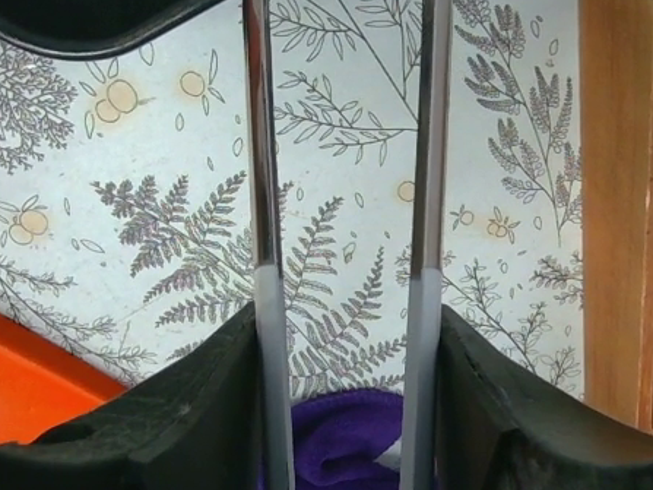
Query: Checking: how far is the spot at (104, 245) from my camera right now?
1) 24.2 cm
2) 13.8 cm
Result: 1) 24.2 cm
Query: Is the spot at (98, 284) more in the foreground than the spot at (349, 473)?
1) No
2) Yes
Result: 2) Yes
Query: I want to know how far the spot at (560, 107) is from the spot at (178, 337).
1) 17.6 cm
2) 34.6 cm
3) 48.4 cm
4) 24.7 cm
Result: 1) 17.6 cm
